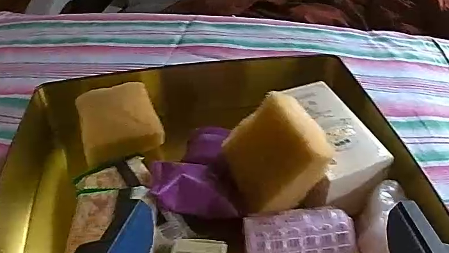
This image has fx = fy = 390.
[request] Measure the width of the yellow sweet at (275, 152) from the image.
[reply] Roughly 67 millimetres.
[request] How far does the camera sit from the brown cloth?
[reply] Roughly 804 millimetres.
